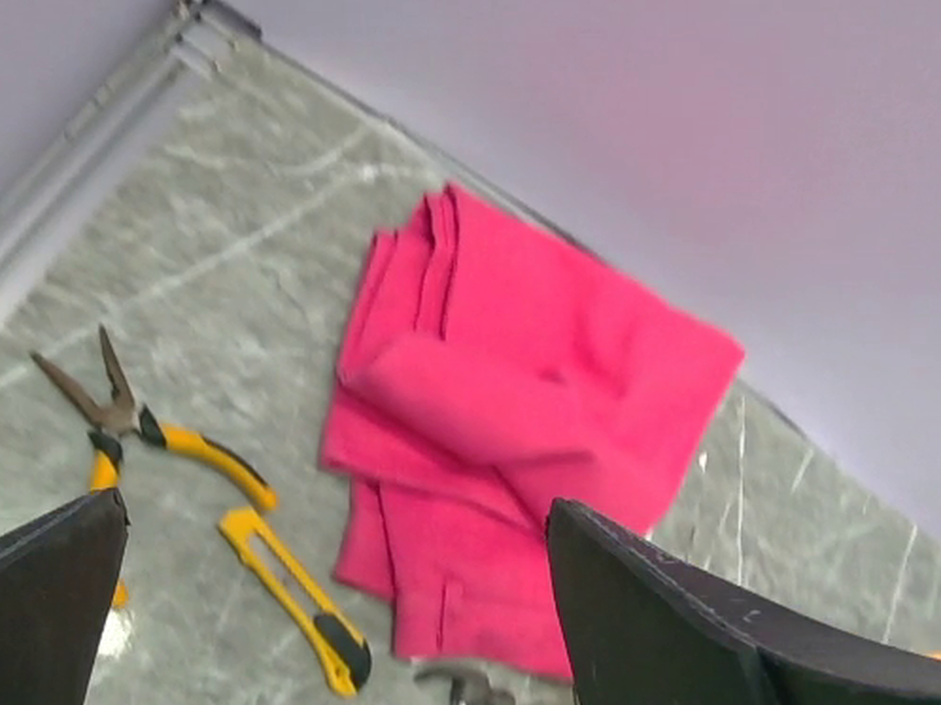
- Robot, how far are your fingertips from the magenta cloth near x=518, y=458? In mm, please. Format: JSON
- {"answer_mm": 326}
